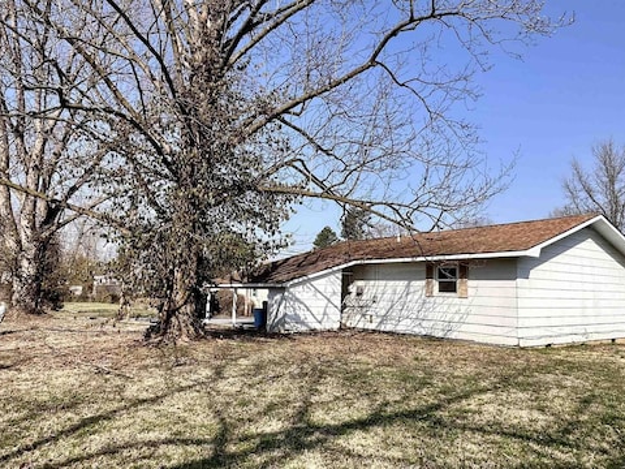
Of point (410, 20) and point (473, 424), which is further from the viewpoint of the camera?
point (410, 20)

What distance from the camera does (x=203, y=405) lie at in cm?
556

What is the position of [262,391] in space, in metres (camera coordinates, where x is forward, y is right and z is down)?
(6.32, -0.68, 2.14)

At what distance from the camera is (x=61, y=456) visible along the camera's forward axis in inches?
155

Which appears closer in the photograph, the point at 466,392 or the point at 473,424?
the point at 473,424

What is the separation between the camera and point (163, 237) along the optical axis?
9437 millimetres

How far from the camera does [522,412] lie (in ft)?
18.2

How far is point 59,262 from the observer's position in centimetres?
2179

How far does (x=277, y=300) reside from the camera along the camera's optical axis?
15636 millimetres

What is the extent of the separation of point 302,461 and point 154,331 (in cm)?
771

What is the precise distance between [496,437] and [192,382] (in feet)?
13.8

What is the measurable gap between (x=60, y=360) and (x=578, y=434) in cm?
825

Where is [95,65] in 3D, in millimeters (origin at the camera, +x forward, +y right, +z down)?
(9086, -4204, -3273)

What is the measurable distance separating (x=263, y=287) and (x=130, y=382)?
9.08 m

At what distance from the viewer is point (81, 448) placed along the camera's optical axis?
4112 mm

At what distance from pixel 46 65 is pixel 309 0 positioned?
5907 millimetres

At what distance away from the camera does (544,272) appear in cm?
1248

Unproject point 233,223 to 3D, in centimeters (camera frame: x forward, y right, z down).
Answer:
(1005, -170, -24)

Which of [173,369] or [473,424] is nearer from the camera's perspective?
[473,424]

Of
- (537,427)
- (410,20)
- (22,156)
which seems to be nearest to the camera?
(537,427)

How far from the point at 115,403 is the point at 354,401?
9.54 feet

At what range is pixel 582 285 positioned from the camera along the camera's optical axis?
13700mm

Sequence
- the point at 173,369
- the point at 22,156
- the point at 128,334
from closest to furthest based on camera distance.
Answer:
the point at 173,369, the point at 128,334, the point at 22,156
